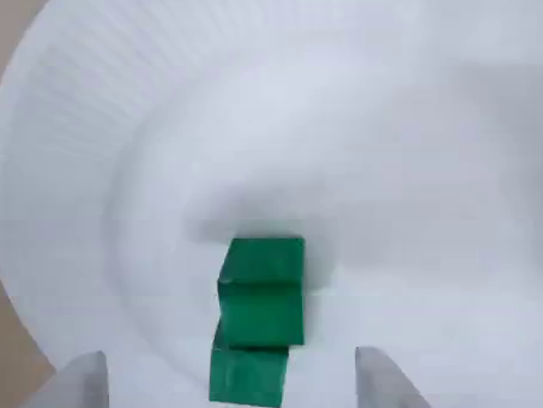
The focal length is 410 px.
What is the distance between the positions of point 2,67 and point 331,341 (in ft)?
0.381

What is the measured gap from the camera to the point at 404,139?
0.348ft

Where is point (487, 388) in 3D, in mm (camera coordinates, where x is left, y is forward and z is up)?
(-65, 128, -55)

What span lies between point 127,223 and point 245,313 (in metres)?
0.041

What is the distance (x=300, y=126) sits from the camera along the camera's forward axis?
104mm

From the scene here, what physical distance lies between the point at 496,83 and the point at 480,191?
0.090 ft

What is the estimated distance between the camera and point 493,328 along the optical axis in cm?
12.3

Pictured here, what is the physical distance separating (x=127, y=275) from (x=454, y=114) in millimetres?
96

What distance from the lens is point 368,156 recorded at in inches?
4.25

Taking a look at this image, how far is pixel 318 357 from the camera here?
0.420 ft

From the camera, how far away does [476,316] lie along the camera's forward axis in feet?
0.403

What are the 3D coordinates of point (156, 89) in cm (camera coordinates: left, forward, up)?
(2.7, 9.7, 2.7)

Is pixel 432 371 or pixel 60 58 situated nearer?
pixel 60 58

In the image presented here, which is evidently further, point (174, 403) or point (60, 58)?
point (174, 403)

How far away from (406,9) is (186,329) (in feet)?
0.339

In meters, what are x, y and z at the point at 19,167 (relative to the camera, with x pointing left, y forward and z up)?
(0.064, 0.103, 0.009)

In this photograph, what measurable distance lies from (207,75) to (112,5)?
0.024 m

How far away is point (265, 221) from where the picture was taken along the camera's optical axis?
0.114m

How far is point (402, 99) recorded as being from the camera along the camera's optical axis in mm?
102

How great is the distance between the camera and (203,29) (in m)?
0.092
